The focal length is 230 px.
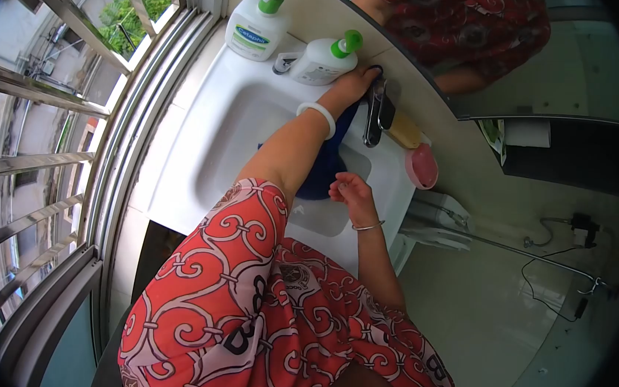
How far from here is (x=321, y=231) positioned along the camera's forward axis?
0.61 meters

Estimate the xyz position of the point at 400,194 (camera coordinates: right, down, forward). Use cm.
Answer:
(25.1, 0.4, 59.6)

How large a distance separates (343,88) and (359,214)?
23.6 centimetres

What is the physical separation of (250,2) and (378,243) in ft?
1.60

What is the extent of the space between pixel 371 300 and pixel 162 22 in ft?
2.20

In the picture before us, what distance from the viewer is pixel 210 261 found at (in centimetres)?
16.6

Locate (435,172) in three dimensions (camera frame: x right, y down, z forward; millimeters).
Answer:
(368, -58, 592)

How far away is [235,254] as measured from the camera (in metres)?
0.18

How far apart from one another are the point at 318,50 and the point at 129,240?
568mm

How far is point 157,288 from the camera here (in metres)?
0.14

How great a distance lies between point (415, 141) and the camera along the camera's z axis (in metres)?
0.54

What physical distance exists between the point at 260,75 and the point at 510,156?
0.54m

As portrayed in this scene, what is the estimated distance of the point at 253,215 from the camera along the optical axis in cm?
22.0

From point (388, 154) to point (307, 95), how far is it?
26.9 cm

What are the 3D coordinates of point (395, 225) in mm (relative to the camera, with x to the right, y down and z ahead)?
(238, 90, 600)

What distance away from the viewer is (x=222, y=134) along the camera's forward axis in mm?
446

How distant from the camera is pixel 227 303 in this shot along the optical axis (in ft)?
0.48

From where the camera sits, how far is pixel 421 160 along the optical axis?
546 millimetres
